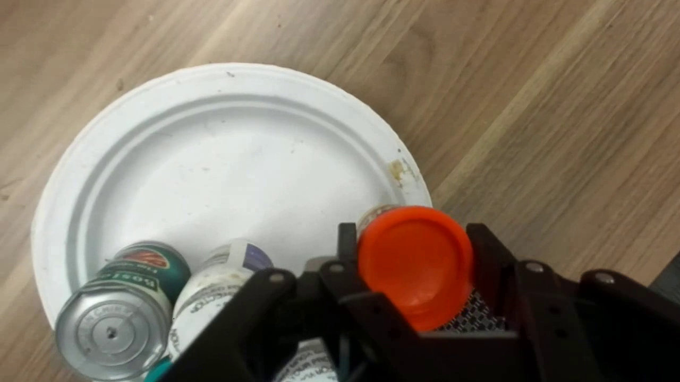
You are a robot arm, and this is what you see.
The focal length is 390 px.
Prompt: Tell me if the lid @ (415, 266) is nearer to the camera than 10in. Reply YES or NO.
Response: YES

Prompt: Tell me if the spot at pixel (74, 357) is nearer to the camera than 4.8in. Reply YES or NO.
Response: NO

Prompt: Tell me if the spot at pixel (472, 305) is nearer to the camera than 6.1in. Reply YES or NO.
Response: NO

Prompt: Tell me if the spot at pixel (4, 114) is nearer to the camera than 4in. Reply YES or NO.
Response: NO

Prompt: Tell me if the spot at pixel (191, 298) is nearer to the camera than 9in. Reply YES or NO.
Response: YES

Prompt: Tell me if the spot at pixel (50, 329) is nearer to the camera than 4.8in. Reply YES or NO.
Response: NO

